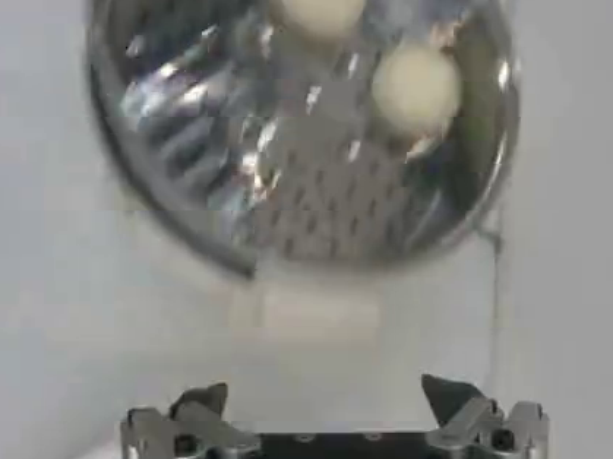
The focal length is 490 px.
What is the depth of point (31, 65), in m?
0.438
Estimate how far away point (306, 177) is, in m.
0.361
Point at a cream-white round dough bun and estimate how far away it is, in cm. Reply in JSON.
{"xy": [416, 78], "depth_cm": 36.7}
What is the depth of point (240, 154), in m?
0.341
